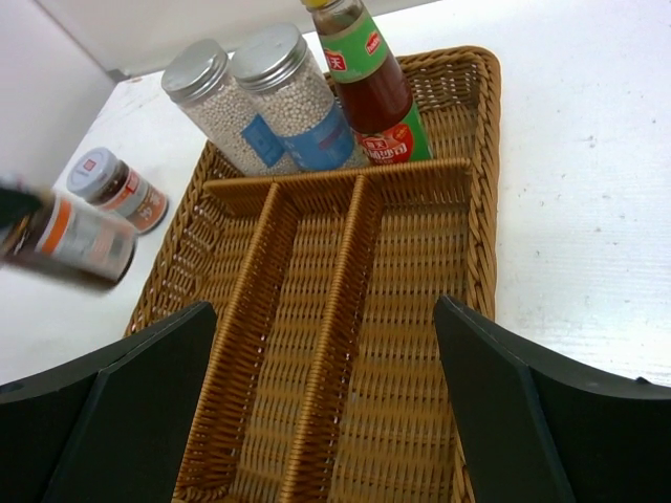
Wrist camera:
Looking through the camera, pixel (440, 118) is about 0.389 meters away.
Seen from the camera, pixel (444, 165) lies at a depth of 0.303 meters.
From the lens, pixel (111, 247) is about 0.307 meters away.
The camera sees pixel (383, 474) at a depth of 0.270 meters.
